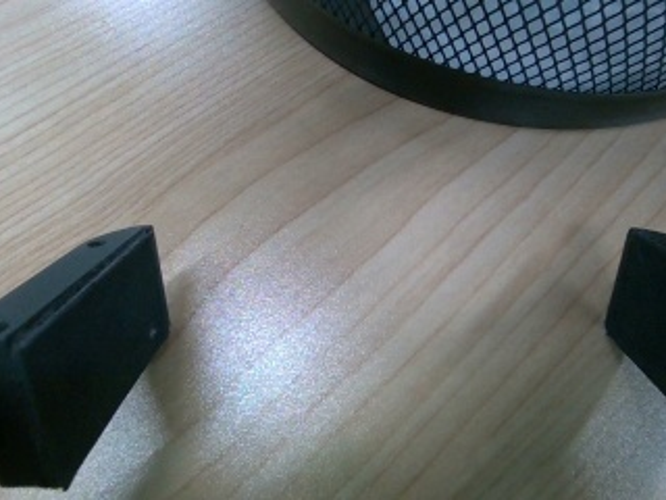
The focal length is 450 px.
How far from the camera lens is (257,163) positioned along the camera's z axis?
0.479ft

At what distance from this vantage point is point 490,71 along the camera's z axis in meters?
0.14

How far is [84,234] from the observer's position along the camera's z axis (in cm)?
13.8

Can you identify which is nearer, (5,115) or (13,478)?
(13,478)

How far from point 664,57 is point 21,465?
190mm

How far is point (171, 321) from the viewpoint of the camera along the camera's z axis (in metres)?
0.13

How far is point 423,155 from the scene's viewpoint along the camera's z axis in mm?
146

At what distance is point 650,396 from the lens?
4.65 inches

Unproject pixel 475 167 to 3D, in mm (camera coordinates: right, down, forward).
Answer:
(46, -27, 144)

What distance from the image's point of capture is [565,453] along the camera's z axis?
0.375 feet

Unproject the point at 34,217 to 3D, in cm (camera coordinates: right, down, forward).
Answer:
(-8.9, -1.0, 14.0)

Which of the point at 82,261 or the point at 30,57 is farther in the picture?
the point at 30,57

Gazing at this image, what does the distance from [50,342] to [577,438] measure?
4.77 inches

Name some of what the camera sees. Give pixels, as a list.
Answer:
- mesh bin (542, 63)

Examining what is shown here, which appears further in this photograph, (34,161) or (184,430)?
(34,161)

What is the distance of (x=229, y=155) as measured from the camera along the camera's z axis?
5.80 inches

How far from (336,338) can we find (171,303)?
0.05m

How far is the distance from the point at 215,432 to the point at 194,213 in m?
0.06
